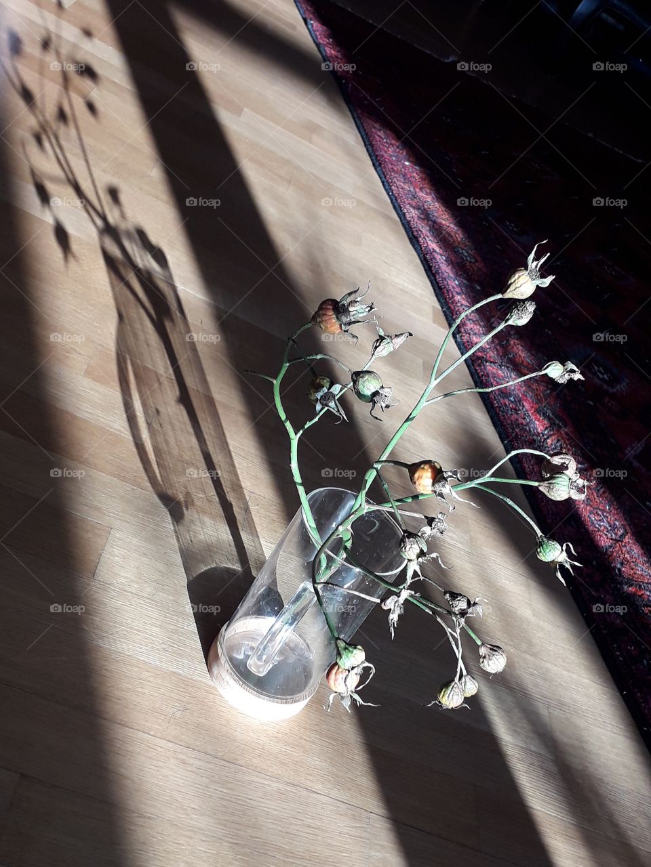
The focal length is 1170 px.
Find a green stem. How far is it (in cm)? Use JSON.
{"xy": [294, 441], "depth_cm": 61.8}
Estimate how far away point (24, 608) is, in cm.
69.6
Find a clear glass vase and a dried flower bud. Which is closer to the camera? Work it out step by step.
Clear glass vase: pixel (293, 615), depth: about 65.7 cm
Dried flower bud: pixel (341, 313), depth: about 56.2 cm
Compare the depths: 56.2 < 65.7
Closer: dried flower bud
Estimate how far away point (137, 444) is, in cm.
82.1
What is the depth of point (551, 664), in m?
0.87
